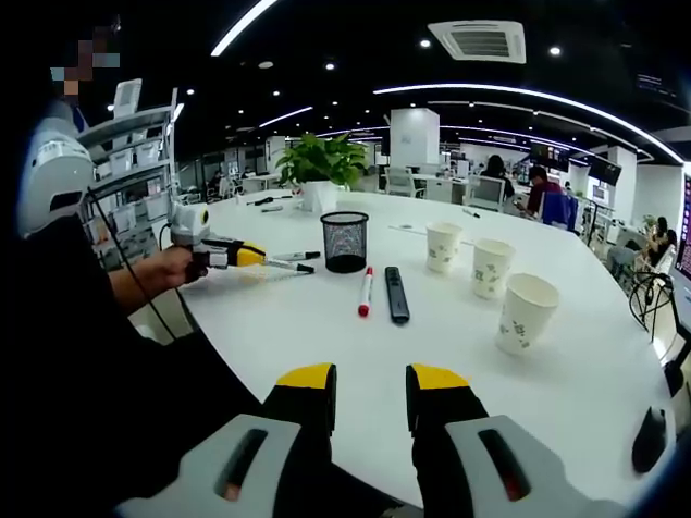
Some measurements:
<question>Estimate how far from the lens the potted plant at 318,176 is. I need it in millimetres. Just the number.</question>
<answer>844</answer>
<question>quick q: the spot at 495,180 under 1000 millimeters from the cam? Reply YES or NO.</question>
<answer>NO</answer>
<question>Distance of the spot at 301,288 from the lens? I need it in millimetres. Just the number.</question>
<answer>379</answer>
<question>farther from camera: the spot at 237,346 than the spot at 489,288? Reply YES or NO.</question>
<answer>NO</answer>
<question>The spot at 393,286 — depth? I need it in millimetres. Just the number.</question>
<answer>350</answer>
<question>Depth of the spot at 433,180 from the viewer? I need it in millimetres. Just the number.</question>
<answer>3010</answer>
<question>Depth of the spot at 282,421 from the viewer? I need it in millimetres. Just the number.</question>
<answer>60</answer>
